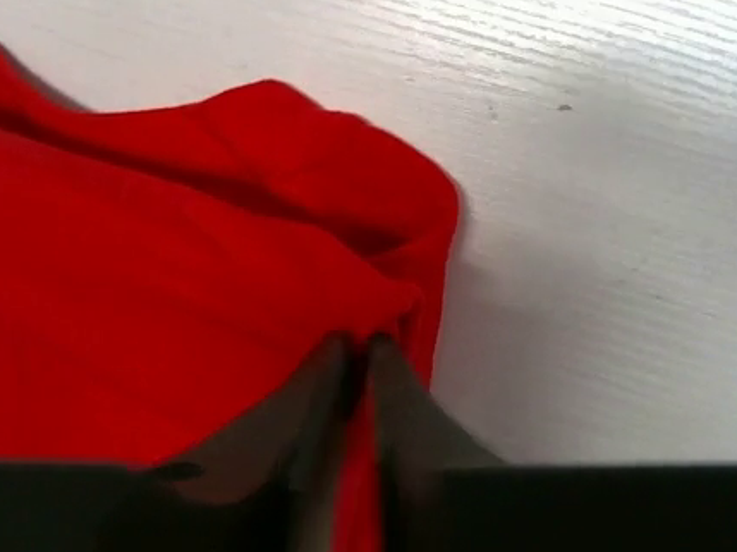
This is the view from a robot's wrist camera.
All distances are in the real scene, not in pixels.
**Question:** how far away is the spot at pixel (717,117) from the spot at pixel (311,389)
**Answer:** 12.8 cm

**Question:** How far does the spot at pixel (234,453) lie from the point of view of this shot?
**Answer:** 8.1 cm

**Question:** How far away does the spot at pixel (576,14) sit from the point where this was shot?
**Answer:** 16.9 cm

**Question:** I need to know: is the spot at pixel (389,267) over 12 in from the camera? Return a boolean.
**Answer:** false

